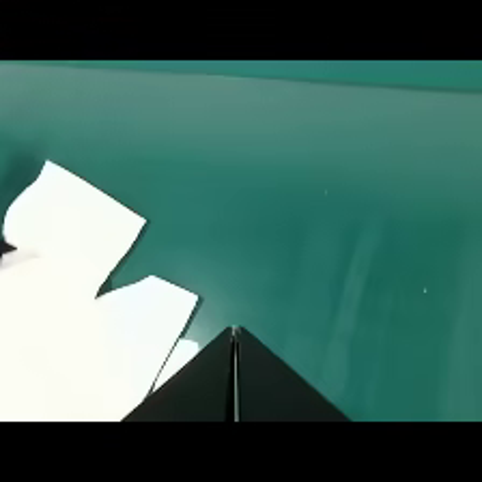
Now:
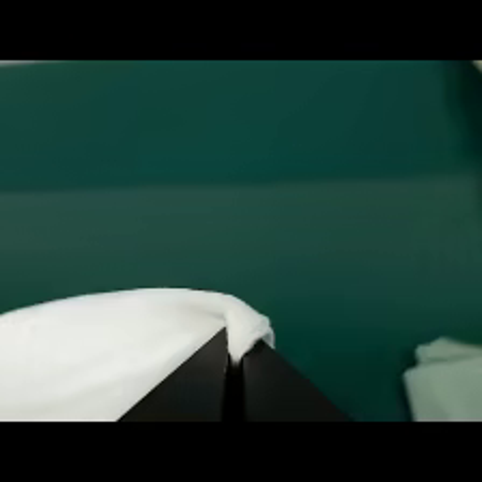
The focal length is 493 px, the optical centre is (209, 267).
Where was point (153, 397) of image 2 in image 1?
on the gripper
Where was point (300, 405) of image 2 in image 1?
on the gripper
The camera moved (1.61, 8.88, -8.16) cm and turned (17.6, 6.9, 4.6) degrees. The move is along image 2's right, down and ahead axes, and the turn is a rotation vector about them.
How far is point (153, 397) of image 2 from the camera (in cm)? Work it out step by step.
Same point in image 1: it moves with the camera, so can't triangulate
Estimated depth ≈ 11.3 cm
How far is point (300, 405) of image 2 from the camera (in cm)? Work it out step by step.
Same point in image 1: it moves with the camera, so can't triangulate
Estimated depth ≈ 11.5 cm
